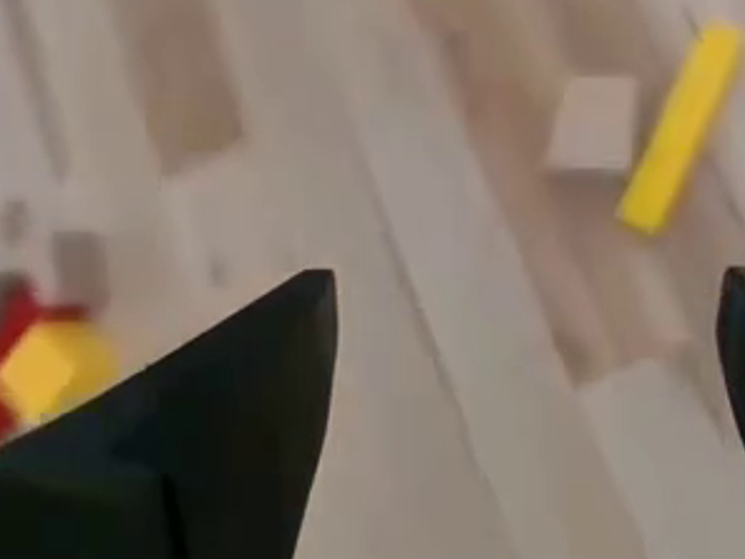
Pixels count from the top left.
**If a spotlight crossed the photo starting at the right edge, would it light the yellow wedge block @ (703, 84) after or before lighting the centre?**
Before

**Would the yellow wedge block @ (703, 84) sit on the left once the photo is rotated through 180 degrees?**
Yes

